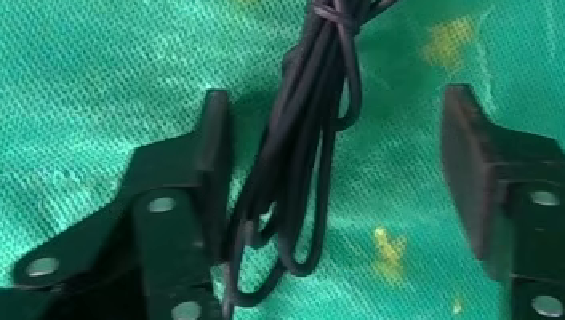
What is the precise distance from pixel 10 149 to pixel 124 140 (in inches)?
1.02

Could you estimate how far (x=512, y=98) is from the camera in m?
0.19

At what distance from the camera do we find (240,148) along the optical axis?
174 millimetres

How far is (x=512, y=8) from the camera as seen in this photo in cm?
17.9

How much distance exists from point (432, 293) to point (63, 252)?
0.393 ft

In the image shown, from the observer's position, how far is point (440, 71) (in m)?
0.18

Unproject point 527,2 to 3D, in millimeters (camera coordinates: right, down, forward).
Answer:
(64, -41, 179)

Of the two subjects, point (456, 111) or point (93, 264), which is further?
point (456, 111)

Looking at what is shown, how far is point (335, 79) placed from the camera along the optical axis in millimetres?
162

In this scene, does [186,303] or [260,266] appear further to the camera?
[260,266]

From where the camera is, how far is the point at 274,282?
0.19 meters

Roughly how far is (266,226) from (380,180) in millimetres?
34

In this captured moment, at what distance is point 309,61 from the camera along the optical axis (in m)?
0.16

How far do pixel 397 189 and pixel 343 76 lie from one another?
40 mm

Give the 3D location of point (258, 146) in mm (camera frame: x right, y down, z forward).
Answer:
(-6, -4, 174)

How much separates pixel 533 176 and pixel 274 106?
6.1 centimetres

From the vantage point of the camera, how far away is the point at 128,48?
16.2 cm

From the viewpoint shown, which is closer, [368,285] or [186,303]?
[186,303]

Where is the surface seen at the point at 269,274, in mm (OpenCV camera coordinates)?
(-3, 30, 186)

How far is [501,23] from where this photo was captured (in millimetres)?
179
